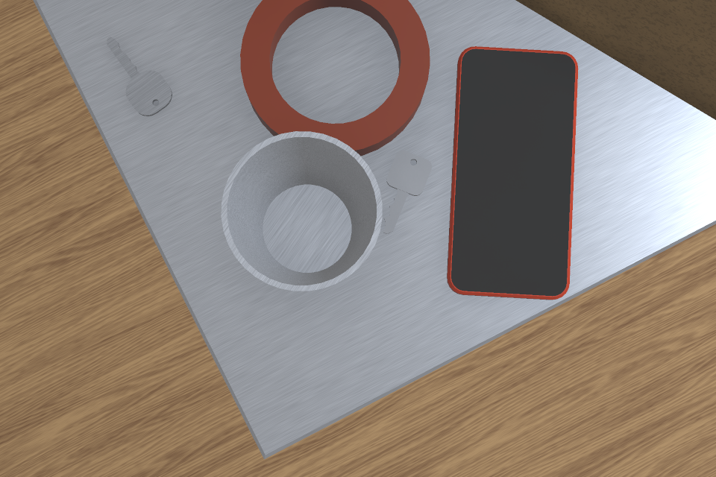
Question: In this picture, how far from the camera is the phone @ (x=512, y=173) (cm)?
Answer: 70.7cm

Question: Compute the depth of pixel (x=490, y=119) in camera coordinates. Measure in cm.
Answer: 71.0cm

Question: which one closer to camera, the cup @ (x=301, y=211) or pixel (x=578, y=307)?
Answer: the cup @ (x=301, y=211)

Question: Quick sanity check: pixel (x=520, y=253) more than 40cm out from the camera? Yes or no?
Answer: yes

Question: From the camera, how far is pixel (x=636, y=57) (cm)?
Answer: 69.8cm

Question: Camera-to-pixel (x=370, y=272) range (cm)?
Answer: 70.8cm

